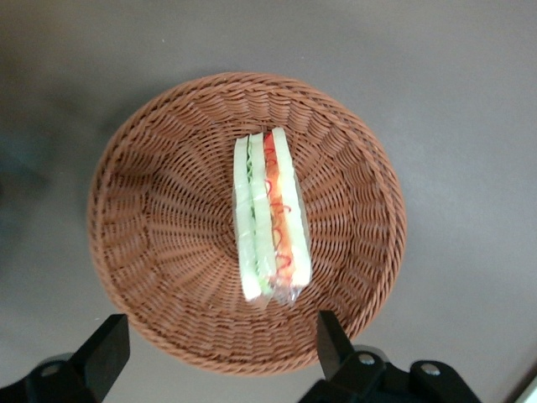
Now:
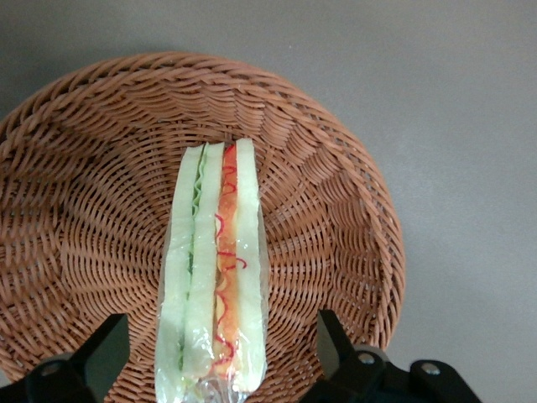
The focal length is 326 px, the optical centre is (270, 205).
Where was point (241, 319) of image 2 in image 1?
[292, 241]
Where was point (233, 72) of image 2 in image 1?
[267, 81]
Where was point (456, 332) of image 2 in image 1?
[458, 266]
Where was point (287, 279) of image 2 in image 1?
[318, 231]
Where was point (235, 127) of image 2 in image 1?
[268, 121]
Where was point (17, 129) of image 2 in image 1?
[125, 138]
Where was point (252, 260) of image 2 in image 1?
[294, 206]
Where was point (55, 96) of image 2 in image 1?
[149, 112]
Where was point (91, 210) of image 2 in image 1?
[168, 194]
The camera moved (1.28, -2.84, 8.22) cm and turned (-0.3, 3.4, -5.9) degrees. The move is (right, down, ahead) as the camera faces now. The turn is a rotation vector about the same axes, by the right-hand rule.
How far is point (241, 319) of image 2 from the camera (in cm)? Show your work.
In image 1: (292, 241)
Lens distortion: small
Corrected for the turn = (292, 241) rotated by (0.3, -3.4, 5.9) degrees = (269, 240)
Disparity in y = 240 - 319 = -79 px
Pixels from centre = 240 - 205 = 35 px
Depth = (focal length * move down - pixels from centre * move ahead) / disparity = (326 * (-2.84) - 35 * 8.22) / (-79) = (-925.84 - 287.7) / (-79) = -1213.54 / (-79) = 15.4 cm
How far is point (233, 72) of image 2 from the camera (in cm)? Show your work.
In image 1: (267, 81)
Lens distortion: small
Corrected for the turn = (267, 81) rotated by (0.3, -3.4, 5.9) degrees = (261, 78)
Disparity in x = 261 - 233 = 28 px
Pixels from centre = 261 - 270 = -9 px
Depth = (focal length * move right - pixels from centre * move ahead) / disparity = (326 * 1.28 - (-9) * 8.22) / 28 = (417.28 - (-73.98)) / 28 = 491.26 / 28 = 17.5 cm
